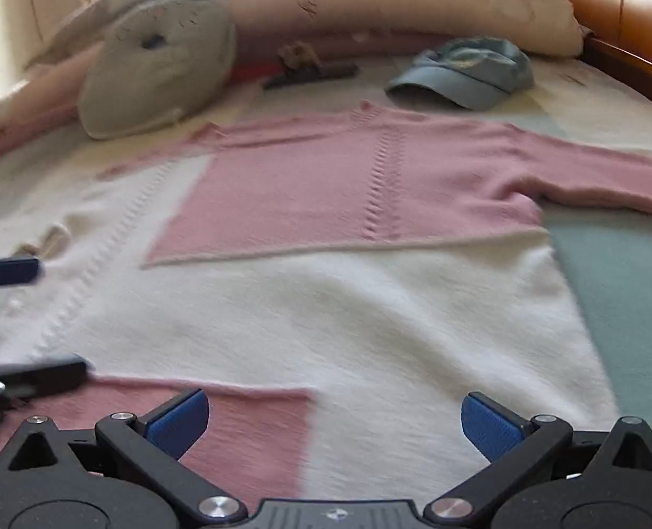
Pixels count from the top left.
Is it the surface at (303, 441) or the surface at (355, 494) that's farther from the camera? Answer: surface at (303, 441)
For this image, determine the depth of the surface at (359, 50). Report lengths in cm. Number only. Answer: 71.4
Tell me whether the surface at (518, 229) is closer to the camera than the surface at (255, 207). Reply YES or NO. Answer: YES
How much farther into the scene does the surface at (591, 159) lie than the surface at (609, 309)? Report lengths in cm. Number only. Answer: 12.7
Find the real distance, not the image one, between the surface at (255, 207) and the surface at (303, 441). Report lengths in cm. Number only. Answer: 19.4
